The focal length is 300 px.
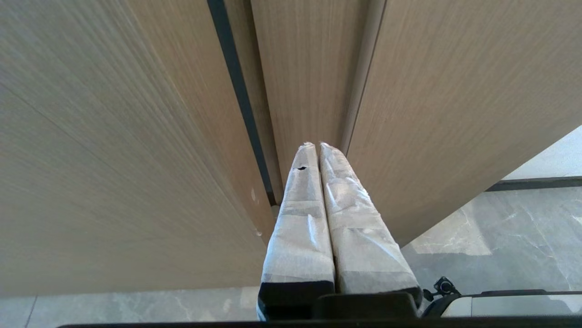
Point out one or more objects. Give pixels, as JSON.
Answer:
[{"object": "wooden door", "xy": [113, 136]}]

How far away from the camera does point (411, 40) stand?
14.4 centimetres

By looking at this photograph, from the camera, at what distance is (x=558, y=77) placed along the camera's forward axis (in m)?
0.18

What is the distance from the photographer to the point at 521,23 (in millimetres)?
139

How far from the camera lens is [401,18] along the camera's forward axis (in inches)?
5.23

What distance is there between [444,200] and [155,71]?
0.39m

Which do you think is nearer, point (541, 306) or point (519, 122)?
point (519, 122)

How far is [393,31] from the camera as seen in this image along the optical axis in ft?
0.46

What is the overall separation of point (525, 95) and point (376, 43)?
4.71 inches

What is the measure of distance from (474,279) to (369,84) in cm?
78.3

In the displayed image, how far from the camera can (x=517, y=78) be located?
0.573ft

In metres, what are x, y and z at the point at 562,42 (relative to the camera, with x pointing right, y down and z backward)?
(0.137, -0.063, -0.151)

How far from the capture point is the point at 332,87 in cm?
18.8

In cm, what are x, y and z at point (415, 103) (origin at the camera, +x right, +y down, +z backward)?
(7.8, -4.1, -19.1)

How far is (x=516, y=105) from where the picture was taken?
20.1cm

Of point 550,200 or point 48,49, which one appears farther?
point 550,200

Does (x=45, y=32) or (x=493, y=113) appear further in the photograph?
(x=493, y=113)

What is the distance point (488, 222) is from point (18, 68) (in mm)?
962
